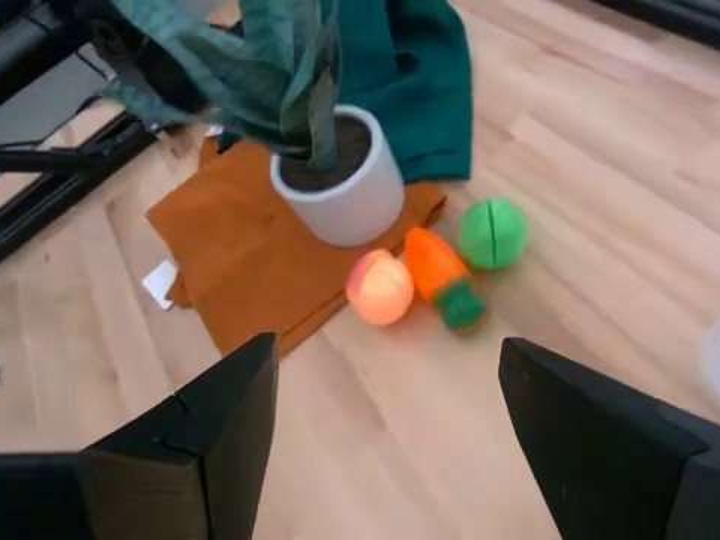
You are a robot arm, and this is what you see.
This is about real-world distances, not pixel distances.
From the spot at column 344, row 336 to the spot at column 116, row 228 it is 33.0 centimeters.
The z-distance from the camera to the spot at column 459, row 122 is 45.0 centimeters.
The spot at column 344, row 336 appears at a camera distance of 38.8 centimeters.
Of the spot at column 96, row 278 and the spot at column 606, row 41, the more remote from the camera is the spot at column 96, row 278.
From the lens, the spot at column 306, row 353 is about 39.2 centimeters away.
